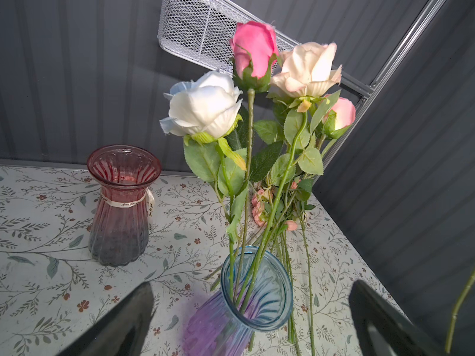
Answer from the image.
**Question:** If the camera focused exactly on the pink rose near 254,37, would the red vase be blurred because it lies in front of the focus or behind the focus?
**Answer:** behind the focus

**Question:** Suppose a grasp at the current spot misses the red vase. Seen from the camera, which side of the red vase did the empty grasp land on, left or right?
**Answer:** right

**Question:** Suppose the arm on whichever side of the frame is closer handles the red vase. Is that the right-side arm?
**Answer:** no

**Question:** Suppose one were moved onto the camera's line of sight to the other, both keeping their distances. Which of the pink rose near 254,37 or the red vase would do the blocking?
**Answer:** the pink rose

